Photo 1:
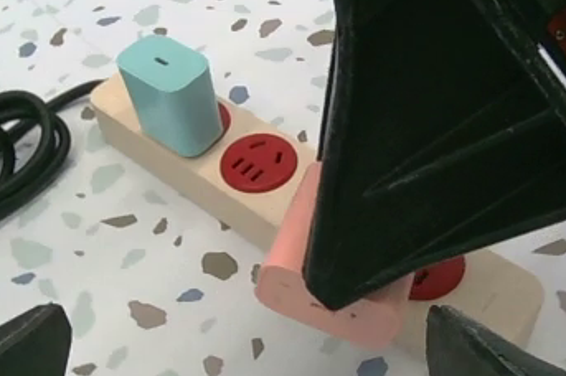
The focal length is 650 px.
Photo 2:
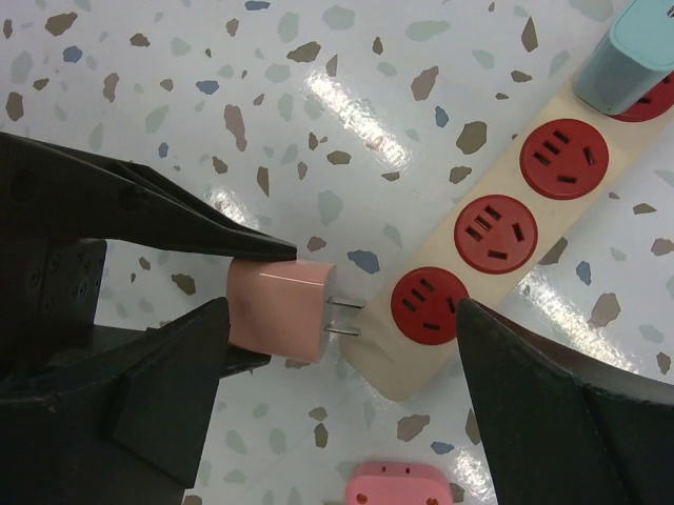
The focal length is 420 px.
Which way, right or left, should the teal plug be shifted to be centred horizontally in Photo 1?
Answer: right
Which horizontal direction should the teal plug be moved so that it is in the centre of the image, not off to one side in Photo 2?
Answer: left
